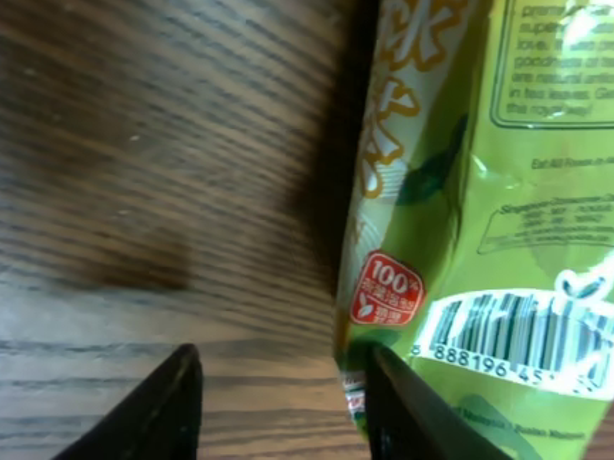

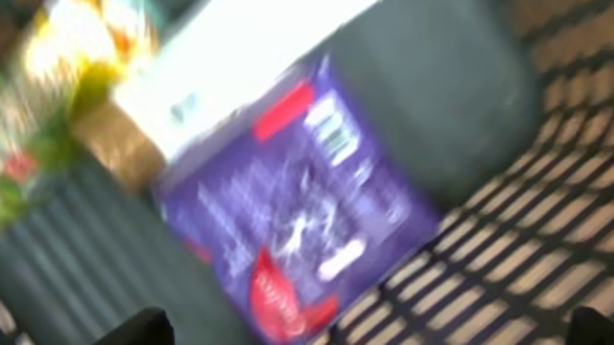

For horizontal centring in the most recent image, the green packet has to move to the right.
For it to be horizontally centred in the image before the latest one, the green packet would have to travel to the left.
